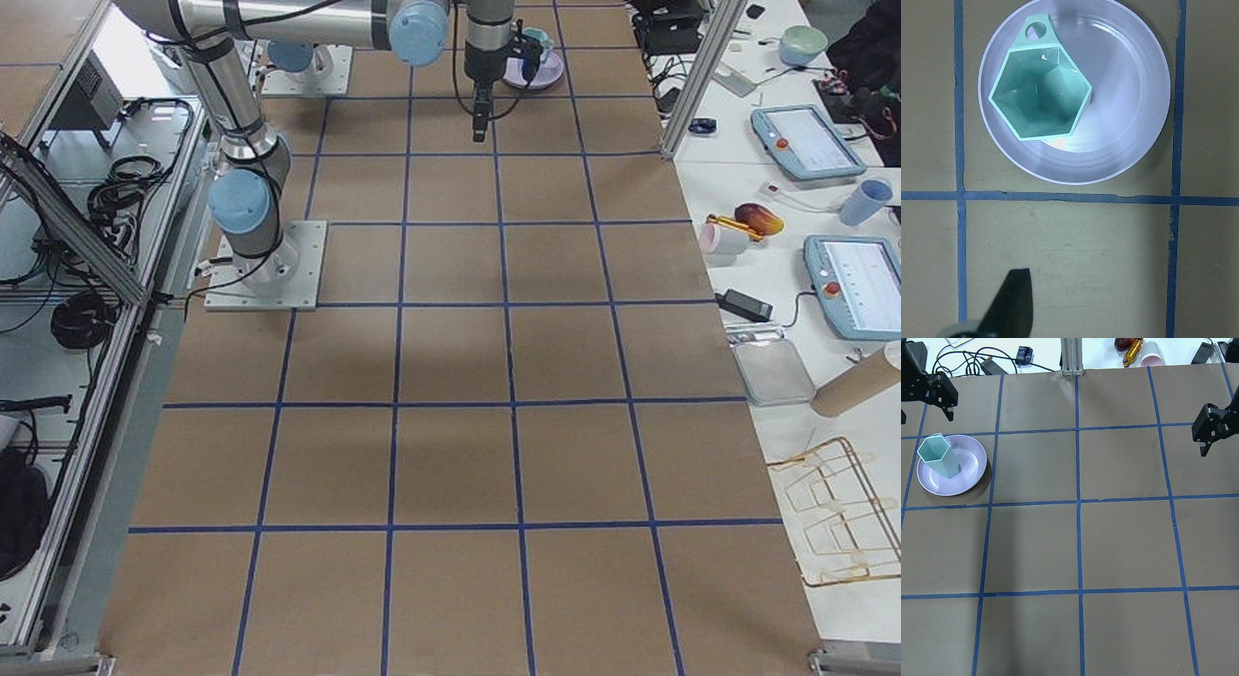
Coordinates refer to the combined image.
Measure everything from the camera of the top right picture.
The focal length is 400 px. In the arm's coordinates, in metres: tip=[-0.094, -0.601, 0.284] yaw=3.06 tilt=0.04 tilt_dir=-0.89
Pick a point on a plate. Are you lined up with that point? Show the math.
Plate: at (1128, 103)
Spot straight below the gripper: (1138, 161)
Gap right in the image ≈ -0.010 m
Gap up in the image ≈ 0.064 m
Image right, in the arm's axes = (cos(yaw), sin(yaw)) = (cos(3.06), sin(3.06)) = (-0.997, 0.082)
Image up, in the arm's axes = (-sin(yaw), cos(yaw)) = (-0.082, -0.997)
Move = gap right × image right + gap up × image up = -0.010 × (-0.997, 0.082) + 0.064 × (-0.082, -0.997) = (0.005, -0.065) m
New position = tip + move = (-0.094, -0.601) + (0.005, -0.065) = (-0.089, -0.666) m
Distance to move = √(0.005² + (-0.065)²) = 0.065 m
Lined up (within 0.02 m)? 0.065 ≥ 0.02, so no
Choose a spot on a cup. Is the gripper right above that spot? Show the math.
Cup: at (1039, 91)
Spot straight below the gripper: (1138, 161)
Gap right in the image ≈ -0.108 m
Gap up in the image ≈ 0.079 m
Image right, in the arm's axes = (cos(yaw), sin(yaw)) = (cos(3.06), sin(3.06)) = (-0.997, 0.082)
Image up, in the arm's axes = (-sin(yaw), cos(yaw)) = (-0.082, -0.997)
Move = gap right × image right + gap up × image up = -0.108 × (-0.997, 0.082) + 0.079 × (-0.082, -0.997) = (0.101, -0.088) m
New position = tip + move = (-0.094, -0.601) + (0.101, -0.088) = (0.007, -0.689) m
Distance to move = √(0.101² + (-0.088)²) = 0.134 m
Lined up (within 0.02 m)? 0.134 ≥ 0.02, so no
